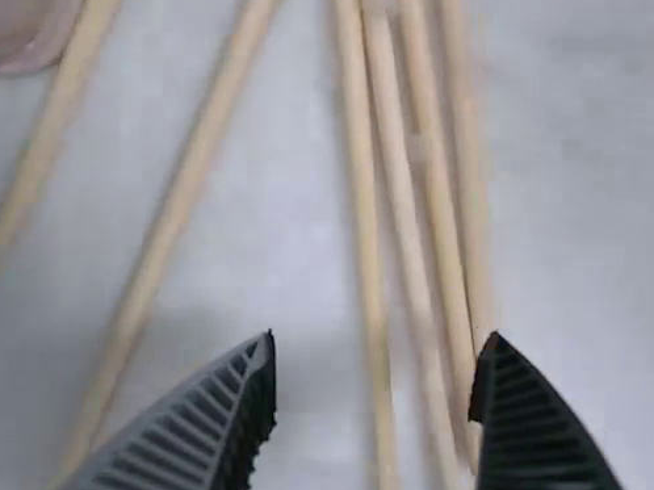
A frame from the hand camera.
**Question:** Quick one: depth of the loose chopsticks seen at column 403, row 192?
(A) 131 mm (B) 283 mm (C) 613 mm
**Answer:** A

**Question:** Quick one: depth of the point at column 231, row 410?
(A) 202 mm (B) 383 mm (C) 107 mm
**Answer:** C

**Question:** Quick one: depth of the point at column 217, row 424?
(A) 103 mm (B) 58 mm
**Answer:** A

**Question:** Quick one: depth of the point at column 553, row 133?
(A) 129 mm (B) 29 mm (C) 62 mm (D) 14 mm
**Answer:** A

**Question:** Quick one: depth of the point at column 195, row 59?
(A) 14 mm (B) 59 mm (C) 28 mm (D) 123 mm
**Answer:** D

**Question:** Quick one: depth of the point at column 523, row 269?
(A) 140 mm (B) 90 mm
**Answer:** A

